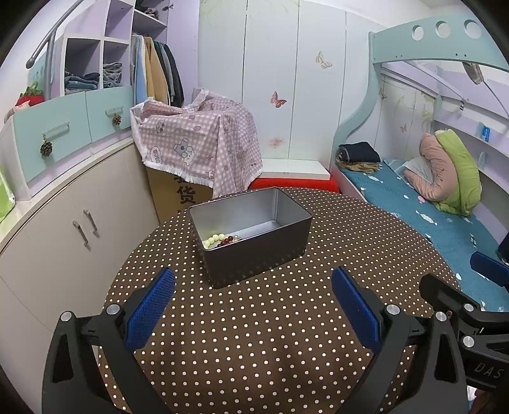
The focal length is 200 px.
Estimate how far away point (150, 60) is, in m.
0.751
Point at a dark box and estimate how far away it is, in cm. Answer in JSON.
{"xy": [271, 223], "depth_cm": 34.0}
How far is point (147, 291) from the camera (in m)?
0.078
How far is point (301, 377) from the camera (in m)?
0.137
